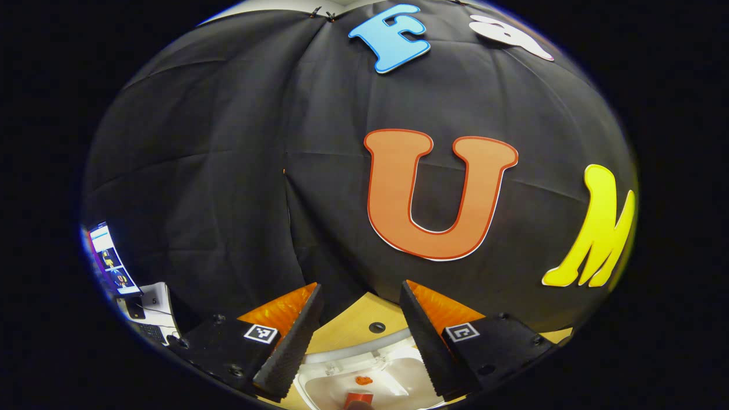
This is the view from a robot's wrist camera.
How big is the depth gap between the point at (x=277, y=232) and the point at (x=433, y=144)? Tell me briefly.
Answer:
25.3cm.
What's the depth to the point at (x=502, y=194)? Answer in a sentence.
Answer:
The point at (x=502, y=194) sits about 26.4cm away.
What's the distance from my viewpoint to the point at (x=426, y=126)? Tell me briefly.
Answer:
Roughly 32.2cm.
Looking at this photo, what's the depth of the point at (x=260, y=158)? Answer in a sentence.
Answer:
The point at (x=260, y=158) sits about 48.6cm away.
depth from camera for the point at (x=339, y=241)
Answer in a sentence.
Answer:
Its depth is about 50.4cm.
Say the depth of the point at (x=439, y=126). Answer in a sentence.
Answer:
The camera is 30.8cm from the point at (x=439, y=126).
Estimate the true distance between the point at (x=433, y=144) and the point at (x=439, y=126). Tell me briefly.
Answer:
Roughly 4.6cm.
